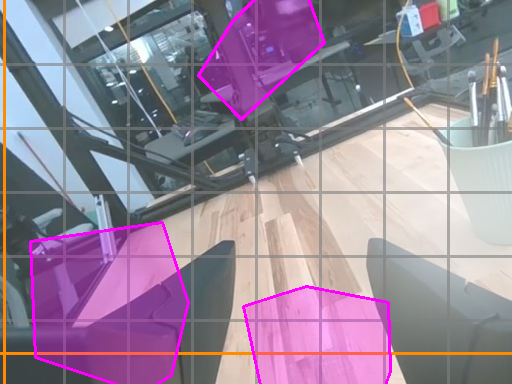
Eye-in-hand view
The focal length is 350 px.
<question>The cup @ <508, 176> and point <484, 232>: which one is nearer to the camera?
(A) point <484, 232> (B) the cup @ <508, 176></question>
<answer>B</answer>
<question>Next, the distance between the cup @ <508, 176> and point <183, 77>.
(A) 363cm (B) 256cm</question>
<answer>A</answer>
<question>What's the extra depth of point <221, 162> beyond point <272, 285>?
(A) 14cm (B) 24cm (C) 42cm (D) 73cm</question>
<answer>D</answer>
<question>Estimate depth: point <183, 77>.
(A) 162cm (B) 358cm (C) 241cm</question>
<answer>B</answer>
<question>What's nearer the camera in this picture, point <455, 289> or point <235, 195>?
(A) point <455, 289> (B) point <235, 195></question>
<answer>A</answer>
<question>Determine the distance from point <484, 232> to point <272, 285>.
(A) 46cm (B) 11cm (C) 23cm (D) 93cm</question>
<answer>C</answer>
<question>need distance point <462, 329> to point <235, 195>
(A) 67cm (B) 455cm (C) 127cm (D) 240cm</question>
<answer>A</answer>
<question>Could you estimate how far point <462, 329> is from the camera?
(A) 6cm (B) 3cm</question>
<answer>A</answer>
